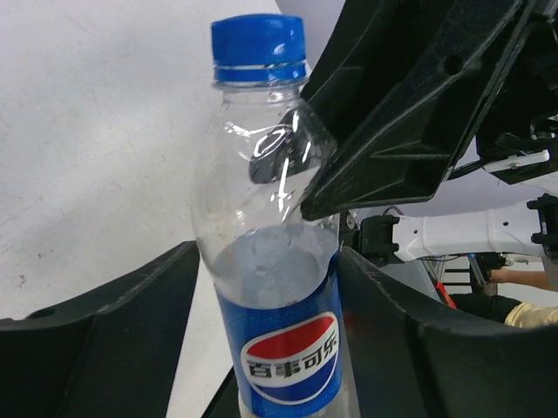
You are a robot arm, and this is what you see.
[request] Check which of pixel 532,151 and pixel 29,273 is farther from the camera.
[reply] Pixel 29,273 is the more distant one.
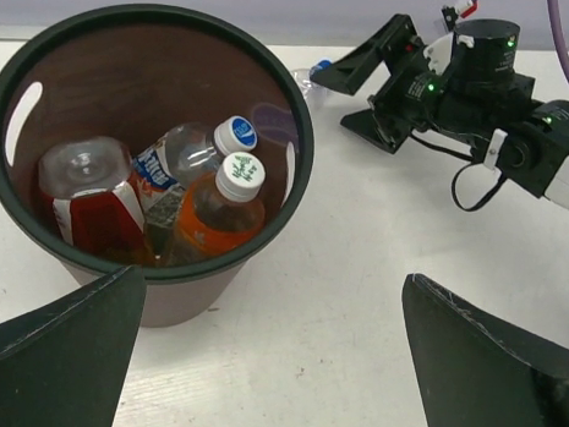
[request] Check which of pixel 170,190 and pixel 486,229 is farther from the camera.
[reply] Pixel 486,229 is the more distant one.
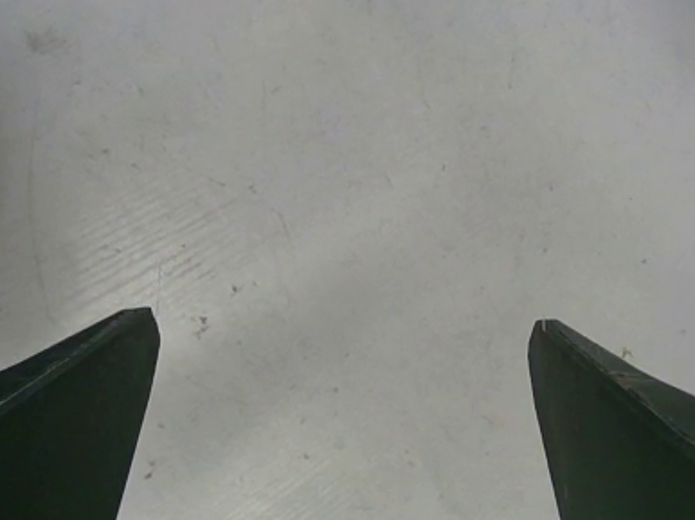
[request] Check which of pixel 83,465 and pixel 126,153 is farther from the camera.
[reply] Pixel 126,153 is the more distant one.
